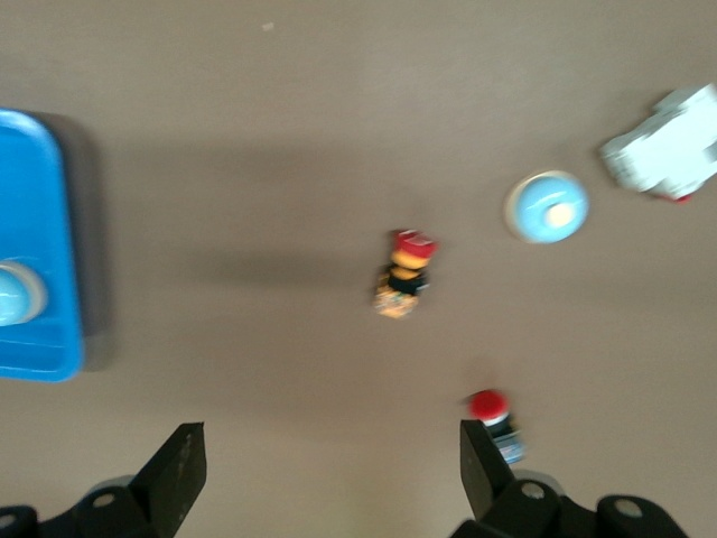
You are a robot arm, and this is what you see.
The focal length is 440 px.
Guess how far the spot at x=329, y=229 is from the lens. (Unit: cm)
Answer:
The spot at x=329, y=229 is at a depth of 41.0 centimeters.
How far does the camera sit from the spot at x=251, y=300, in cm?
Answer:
The camera sees the spot at x=251, y=300 at a depth of 43.7 centimeters.
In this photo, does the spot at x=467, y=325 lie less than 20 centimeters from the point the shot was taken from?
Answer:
no
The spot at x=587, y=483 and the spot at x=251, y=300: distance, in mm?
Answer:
Measured point to point, the spot at x=587, y=483 and the spot at x=251, y=300 are 436 millimeters apart.
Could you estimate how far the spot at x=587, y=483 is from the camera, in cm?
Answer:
The depth of the spot at x=587, y=483 is 49.9 centimeters.
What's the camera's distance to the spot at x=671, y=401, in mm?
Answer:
Looking through the camera, the spot at x=671, y=401 is about 459 millimeters away.
